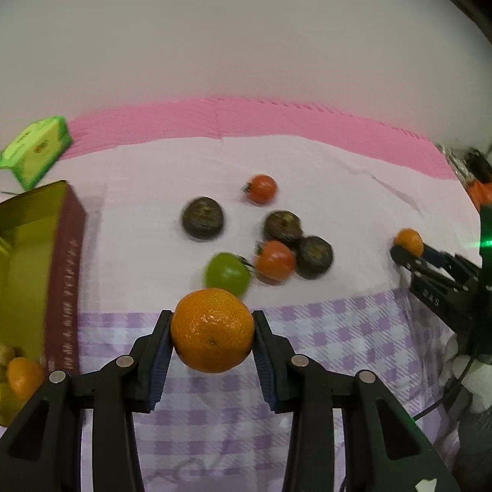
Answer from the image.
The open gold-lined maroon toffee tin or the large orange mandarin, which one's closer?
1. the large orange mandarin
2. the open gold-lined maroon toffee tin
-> 1.
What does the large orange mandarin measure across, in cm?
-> 4 centimetres
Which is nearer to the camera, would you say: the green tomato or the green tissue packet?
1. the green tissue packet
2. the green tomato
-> 2.
